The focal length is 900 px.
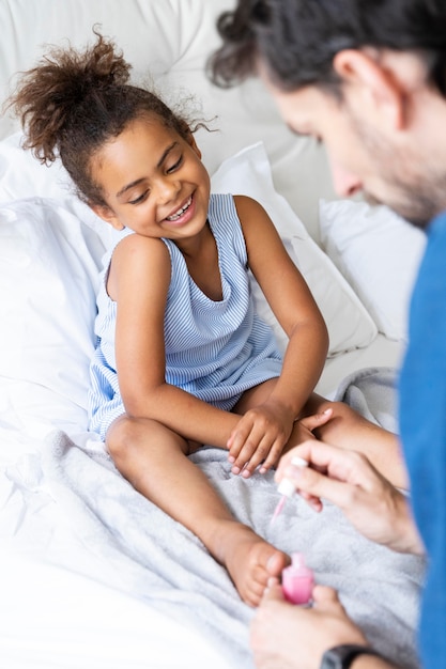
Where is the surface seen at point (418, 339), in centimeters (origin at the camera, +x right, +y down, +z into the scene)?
(16, 0, 74)

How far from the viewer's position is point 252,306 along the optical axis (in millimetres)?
1843

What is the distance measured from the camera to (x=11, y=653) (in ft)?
3.96

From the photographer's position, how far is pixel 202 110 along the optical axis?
2.22 m

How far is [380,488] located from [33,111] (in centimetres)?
102

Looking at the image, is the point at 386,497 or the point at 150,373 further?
the point at 150,373

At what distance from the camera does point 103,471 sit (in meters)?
1.39

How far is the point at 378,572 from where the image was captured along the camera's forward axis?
1.15 metres

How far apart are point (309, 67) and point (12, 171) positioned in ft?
3.93

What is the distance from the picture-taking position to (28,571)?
1281mm

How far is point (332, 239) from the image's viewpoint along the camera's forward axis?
2.28m

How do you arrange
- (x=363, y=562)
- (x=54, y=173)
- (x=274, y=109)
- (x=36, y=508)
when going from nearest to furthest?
(x=363, y=562)
(x=36, y=508)
(x=54, y=173)
(x=274, y=109)

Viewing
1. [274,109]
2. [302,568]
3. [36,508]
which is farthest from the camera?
[274,109]

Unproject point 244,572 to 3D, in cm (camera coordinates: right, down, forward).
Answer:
(3, 31, 115)

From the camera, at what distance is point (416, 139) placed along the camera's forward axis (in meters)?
0.82

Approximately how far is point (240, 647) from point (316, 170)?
5.21 ft

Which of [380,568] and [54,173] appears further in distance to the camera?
[54,173]

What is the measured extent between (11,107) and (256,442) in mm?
971

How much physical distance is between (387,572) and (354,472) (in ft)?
0.58

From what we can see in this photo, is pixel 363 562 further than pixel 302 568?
Yes

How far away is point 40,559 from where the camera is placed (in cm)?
129

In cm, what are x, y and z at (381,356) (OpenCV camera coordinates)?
(35, 5, 198)

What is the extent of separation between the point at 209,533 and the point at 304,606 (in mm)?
263
